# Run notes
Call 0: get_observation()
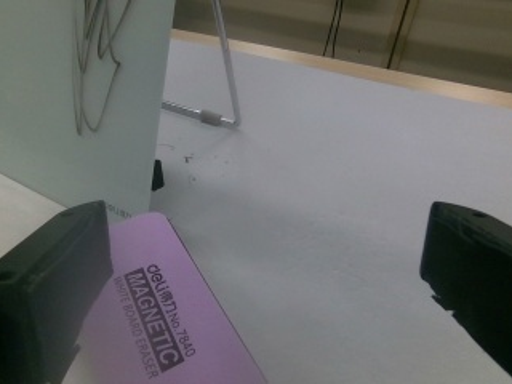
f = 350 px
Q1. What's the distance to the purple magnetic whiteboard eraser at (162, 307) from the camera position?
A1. approximately 13.4 cm

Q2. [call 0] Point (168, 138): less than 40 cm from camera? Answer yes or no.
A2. yes

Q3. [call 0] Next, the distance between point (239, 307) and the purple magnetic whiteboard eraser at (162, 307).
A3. approximately 4.5 cm

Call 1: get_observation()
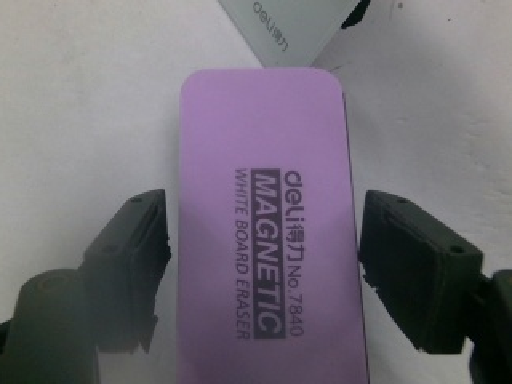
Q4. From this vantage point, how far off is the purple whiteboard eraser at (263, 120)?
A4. approximately 8.8 cm

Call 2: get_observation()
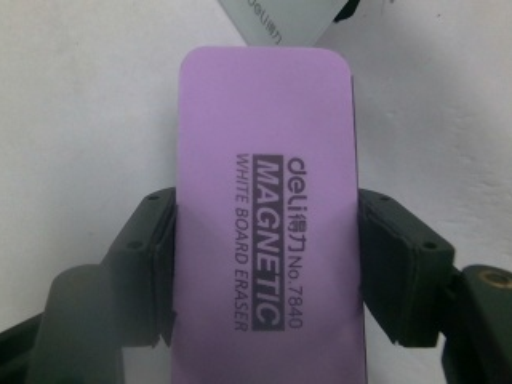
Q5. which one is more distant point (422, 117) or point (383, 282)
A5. point (422, 117)

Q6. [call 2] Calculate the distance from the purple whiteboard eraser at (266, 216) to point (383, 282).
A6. approximately 2.9 cm

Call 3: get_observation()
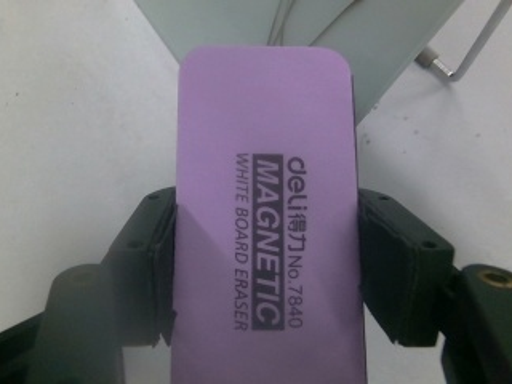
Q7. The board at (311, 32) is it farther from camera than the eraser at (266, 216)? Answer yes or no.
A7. yes

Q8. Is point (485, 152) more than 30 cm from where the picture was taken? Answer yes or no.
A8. no

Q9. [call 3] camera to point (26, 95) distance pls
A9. approximately 19.5 cm

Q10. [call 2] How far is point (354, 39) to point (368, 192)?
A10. approximately 8.4 cm

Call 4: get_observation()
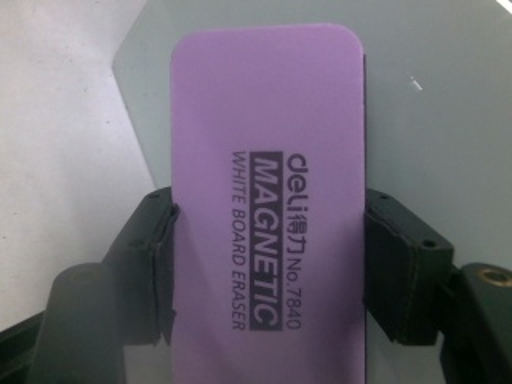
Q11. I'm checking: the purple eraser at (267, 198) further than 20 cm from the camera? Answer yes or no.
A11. no

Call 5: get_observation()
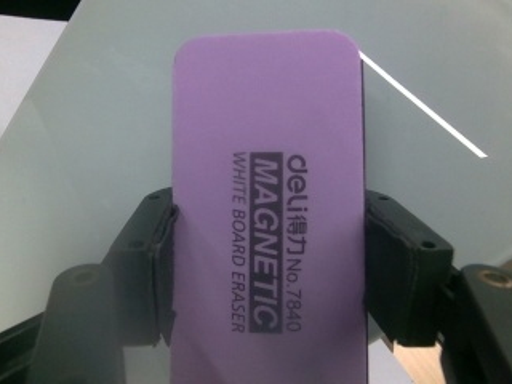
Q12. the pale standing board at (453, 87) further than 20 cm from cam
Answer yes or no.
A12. no

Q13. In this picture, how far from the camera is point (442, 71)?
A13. approximately 10.8 cm

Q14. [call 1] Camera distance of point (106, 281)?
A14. approximately 6.4 cm

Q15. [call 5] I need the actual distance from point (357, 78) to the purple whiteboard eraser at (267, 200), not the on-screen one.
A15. approximately 3.5 cm

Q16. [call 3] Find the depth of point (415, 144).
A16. approximately 20.5 cm

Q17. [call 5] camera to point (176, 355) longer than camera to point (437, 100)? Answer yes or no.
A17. no

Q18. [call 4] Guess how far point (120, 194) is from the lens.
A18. approximately 16.7 cm

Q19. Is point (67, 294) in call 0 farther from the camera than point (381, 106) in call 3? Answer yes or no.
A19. no

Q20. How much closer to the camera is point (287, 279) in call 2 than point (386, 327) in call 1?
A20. 4.1 cm

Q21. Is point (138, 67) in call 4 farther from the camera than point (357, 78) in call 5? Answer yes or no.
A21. yes

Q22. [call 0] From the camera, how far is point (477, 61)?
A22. approximately 124.0 cm

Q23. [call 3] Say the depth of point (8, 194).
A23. approximately 16.7 cm

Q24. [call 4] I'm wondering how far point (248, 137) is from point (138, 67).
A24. approximately 13.5 cm

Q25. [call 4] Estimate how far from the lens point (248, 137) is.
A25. approximately 8.0 cm

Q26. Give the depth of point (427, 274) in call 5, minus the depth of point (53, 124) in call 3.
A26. -11.9 cm

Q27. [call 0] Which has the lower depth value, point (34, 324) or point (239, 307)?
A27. point (34, 324)

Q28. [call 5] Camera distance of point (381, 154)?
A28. approximately 11.3 cm

